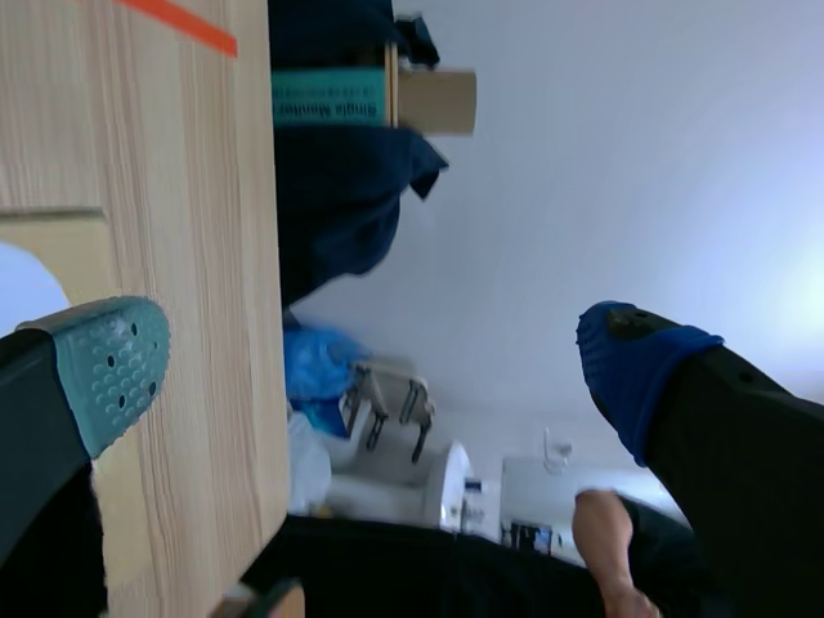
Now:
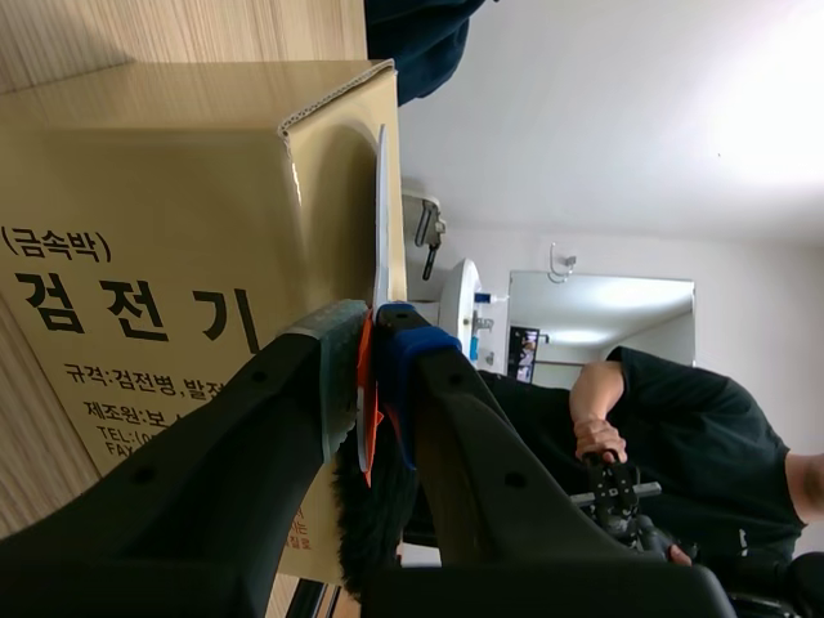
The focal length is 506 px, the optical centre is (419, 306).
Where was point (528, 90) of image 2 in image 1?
[501, 280]
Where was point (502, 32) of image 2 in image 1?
[471, 230]
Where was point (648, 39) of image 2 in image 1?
[602, 239]
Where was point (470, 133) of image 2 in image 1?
[452, 317]
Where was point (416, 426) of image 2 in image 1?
on the gripper
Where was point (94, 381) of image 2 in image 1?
out of view
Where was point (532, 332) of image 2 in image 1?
[532, 529]
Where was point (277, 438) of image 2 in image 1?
on the gripper
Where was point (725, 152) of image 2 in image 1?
hidden
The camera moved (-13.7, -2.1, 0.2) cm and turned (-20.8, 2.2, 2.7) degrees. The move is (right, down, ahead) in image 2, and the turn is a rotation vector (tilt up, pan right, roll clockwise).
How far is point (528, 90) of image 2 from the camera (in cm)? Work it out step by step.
Same point in image 1: (501, 280)
Lens distortion: small
Without the rotation = (501, 280) rotated by (20.8, -2.2, -2.7) degrees = (482, 80)
Disparity in x = 482 - 528 = -46 px
Pixels from centre = 482 - 419 = 63 px
Depth = (focal length × move right - pixels from centre × move ahead) / disparity = (506 × (-13.7) - 63 × 0.2) / (-46) = (-6932.2 - 12.6) / (-46) = -6944.8 / (-46) = 151.0 cm
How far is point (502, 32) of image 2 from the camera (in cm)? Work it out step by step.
Same point in image 1: (471, 230)
Lens distortion: small
Without the rotation = (471, 230) rotated by (20.8, -2.2, -2.7) degrees = (448, 20)
Disparity in x = 448 - 502 = -54 px
Pixels from centre = 448 - 419 = 29 px
Depth = (focal length × move right - pixels from centre × move ahead) / disparity = (506 × (-13.7) - 29 × 0.2) / (-54) = (-6932.2 - 5.8) / (-54) = -6938 / (-54) = 128.5 cm
